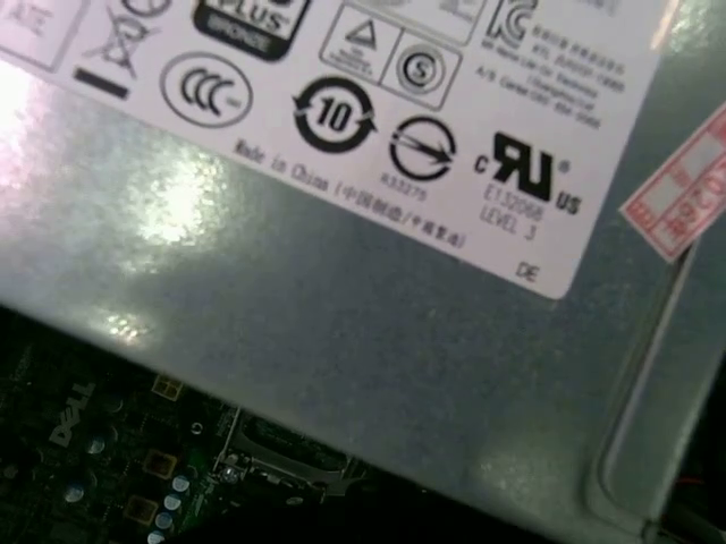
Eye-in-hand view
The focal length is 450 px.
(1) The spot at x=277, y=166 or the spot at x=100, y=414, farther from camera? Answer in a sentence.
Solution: Checking the spot at x=277, y=166 against the spot at x=100, y=414, the farther from the camera turns out to be the spot at x=100, y=414.
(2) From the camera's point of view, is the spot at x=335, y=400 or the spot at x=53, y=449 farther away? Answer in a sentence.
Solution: Seen from the camera, of the spot at x=53, y=449 and the spot at x=335, y=400 the further one is the spot at x=53, y=449.
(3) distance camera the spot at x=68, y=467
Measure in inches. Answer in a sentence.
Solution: The image puts the spot at x=68, y=467 at a depth of 7 inches.
